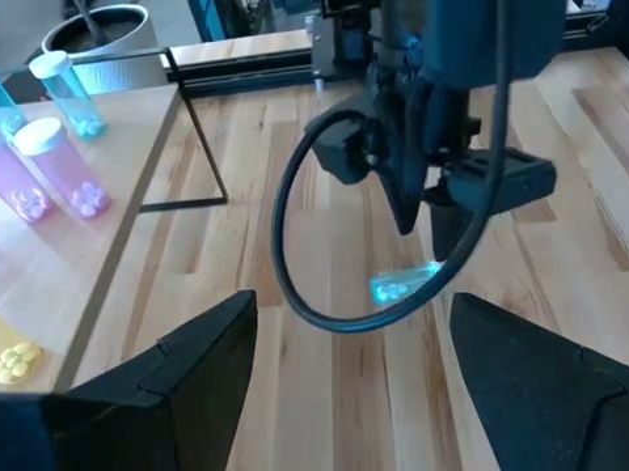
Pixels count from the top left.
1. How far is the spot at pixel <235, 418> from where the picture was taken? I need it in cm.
8.8 centimeters
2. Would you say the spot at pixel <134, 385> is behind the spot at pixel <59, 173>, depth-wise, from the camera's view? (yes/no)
no
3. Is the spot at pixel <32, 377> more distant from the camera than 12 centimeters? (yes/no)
yes
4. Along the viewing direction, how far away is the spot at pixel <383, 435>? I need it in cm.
30.2 centimeters
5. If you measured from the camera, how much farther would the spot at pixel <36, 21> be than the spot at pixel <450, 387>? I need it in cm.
301.6 centimeters
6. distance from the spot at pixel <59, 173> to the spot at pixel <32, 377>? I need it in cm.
11.5 centimeters
